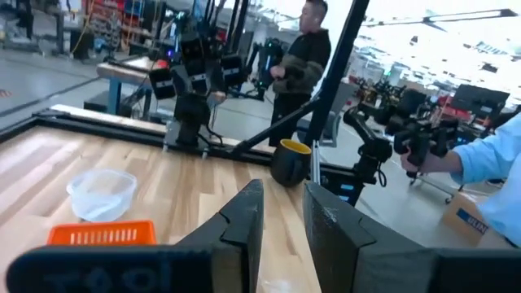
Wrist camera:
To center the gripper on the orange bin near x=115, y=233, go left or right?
left
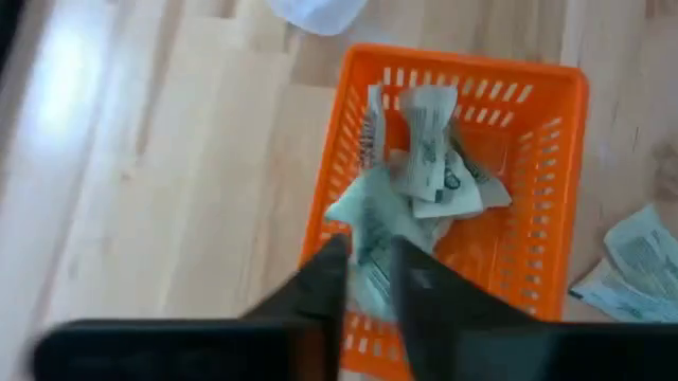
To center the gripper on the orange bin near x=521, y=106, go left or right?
right
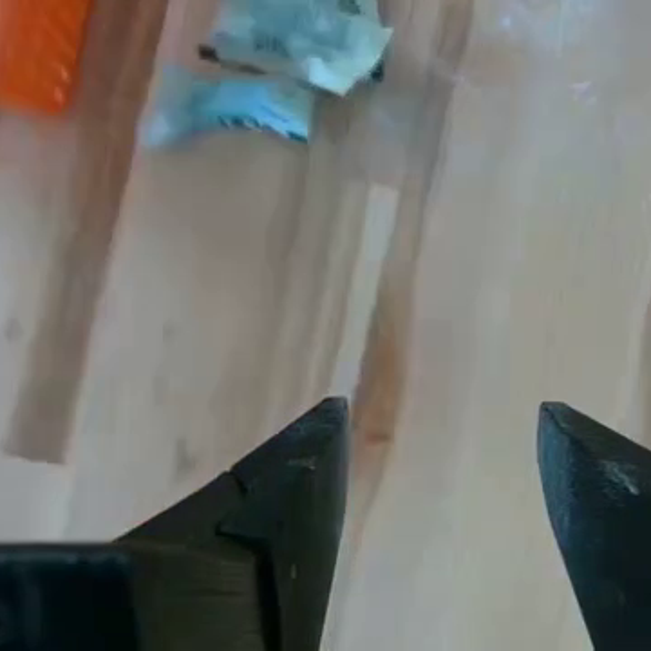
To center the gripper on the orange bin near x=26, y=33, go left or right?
left
